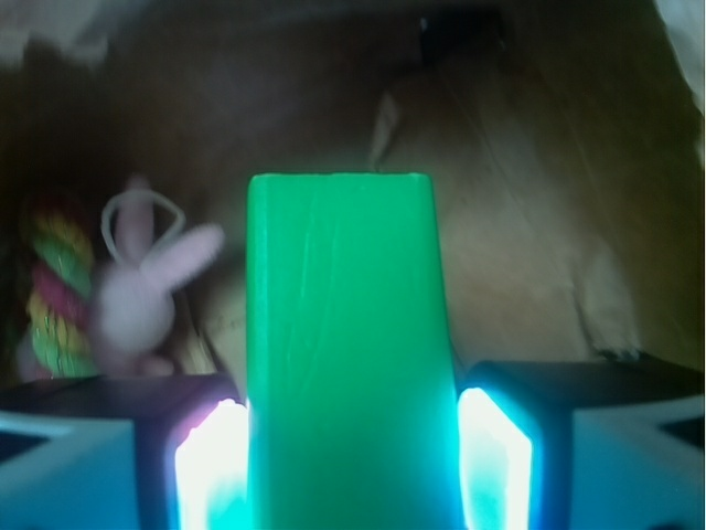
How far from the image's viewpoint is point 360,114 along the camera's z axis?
6.79 inches

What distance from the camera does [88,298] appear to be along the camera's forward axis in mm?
122

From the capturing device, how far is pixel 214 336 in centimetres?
17.0

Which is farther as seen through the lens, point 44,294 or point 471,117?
point 471,117

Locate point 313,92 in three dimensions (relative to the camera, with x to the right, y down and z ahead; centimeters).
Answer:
(-1.0, -8.2, 16.6)

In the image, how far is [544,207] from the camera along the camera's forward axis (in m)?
0.164

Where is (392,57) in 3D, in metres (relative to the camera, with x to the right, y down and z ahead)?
(0.026, -0.099, 0.166)

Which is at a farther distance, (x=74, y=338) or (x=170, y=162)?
(x=170, y=162)

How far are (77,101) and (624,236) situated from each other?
0.217 metres

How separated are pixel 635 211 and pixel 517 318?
0.064m

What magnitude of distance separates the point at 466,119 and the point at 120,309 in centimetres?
16.7

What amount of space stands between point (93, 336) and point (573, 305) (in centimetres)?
19.8

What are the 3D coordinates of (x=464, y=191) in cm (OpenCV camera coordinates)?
(6.1, -3.7, 17.0)

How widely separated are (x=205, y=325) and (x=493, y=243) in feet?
0.460

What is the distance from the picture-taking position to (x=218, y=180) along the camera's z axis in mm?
174

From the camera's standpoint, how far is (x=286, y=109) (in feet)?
0.548

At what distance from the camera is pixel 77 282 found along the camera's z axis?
11.9 cm

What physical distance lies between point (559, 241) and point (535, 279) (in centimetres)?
2.1

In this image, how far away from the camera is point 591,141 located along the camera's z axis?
5.46 inches

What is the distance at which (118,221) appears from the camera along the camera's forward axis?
0.127 meters
